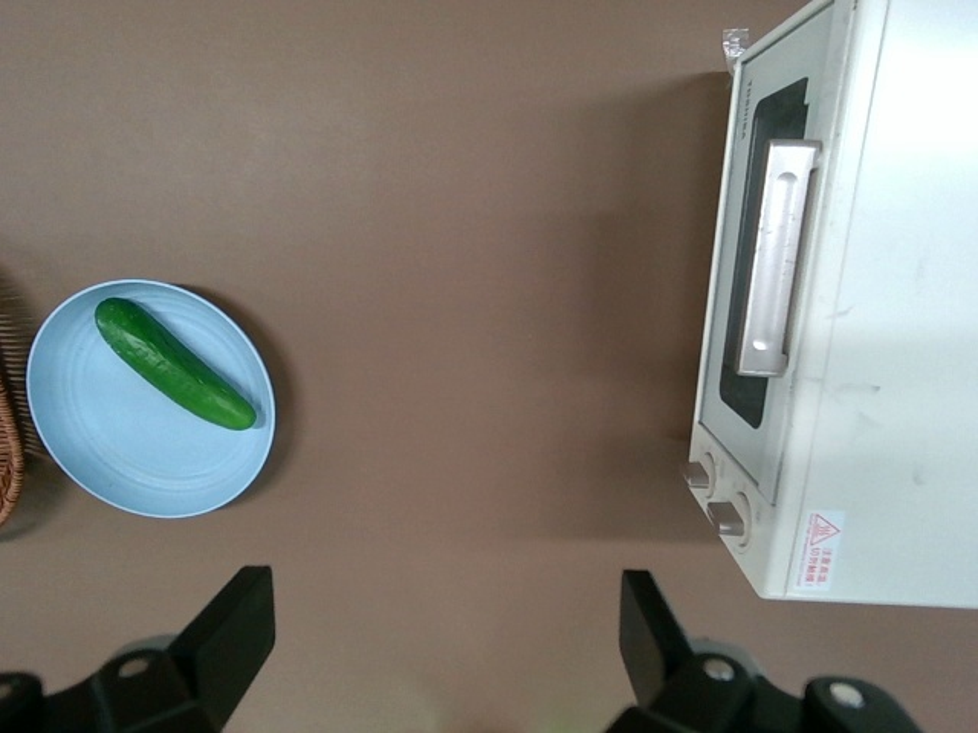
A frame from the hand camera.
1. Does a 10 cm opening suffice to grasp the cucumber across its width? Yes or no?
Yes.
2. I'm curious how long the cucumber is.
About 16.0 cm.
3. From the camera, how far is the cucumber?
About 51.1 cm.
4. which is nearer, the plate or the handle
The handle.
